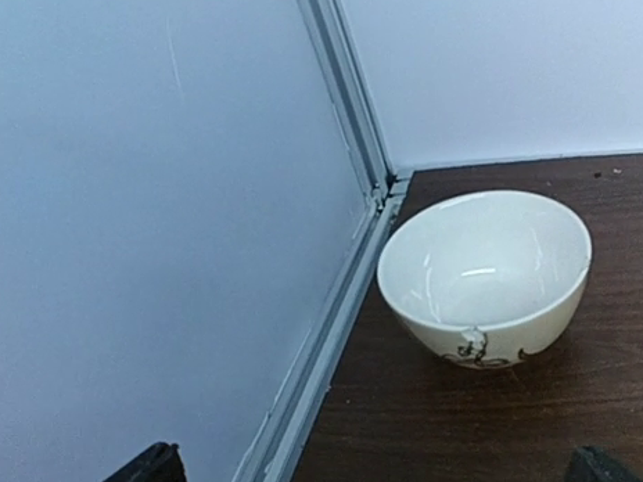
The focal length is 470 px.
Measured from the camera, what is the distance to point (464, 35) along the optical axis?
0.398 meters

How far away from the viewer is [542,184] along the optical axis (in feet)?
1.233

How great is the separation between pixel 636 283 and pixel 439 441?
0.541 ft

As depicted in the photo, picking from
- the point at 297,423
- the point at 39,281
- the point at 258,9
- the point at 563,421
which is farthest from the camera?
the point at 258,9

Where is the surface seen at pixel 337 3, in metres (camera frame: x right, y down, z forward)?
(0.012, -0.235, 0.422)

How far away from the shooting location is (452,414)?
9.24 inches

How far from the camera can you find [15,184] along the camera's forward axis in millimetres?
175

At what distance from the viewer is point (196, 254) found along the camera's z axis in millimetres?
278

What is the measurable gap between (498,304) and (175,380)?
0.198 metres

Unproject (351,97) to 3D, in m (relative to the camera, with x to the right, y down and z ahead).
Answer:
(0.029, -0.147, 0.464)

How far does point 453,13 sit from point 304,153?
194mm

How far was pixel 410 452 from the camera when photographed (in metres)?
0.226

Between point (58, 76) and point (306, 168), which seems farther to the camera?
point (306, 168)

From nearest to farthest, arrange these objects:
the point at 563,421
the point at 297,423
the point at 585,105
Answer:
the point at 563,421 < the point at 297,423 < the point at 585,105

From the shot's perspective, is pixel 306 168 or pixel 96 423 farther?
pixel 306 168

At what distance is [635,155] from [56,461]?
49.2cm

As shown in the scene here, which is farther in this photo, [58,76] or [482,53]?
[482,53]

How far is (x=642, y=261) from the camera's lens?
266 mm

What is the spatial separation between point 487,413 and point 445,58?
33.4 cm

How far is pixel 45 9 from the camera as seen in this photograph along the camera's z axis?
0.597 feet

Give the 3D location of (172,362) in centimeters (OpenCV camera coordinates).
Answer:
(-8.6, 6.9, 25.2)

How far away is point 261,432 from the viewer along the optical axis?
0.299m

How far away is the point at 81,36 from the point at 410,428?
10.67 inches
